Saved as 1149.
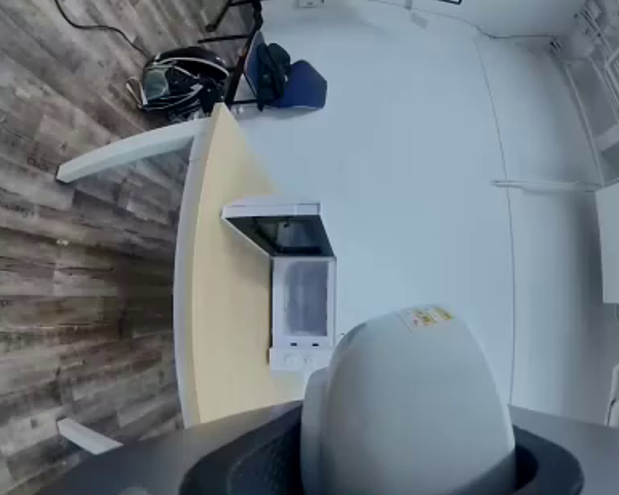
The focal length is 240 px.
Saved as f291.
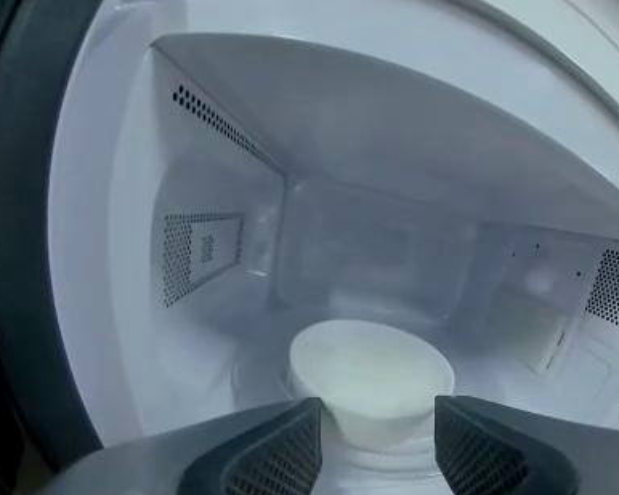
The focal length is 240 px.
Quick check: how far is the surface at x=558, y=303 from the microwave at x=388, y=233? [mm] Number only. 212
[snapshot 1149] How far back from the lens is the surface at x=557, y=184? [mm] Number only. 1130
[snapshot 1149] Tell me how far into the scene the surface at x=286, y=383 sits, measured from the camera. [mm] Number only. 981
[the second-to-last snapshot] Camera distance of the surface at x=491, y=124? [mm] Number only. 1365
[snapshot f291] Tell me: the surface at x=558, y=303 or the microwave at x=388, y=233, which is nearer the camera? surface at x=558, y=303
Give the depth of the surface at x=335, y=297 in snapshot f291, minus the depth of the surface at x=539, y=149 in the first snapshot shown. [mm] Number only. -945
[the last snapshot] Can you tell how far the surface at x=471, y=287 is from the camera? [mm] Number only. 283
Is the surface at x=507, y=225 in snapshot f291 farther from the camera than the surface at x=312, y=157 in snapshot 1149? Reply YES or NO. NO
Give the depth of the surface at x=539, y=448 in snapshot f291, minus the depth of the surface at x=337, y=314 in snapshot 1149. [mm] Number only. -797
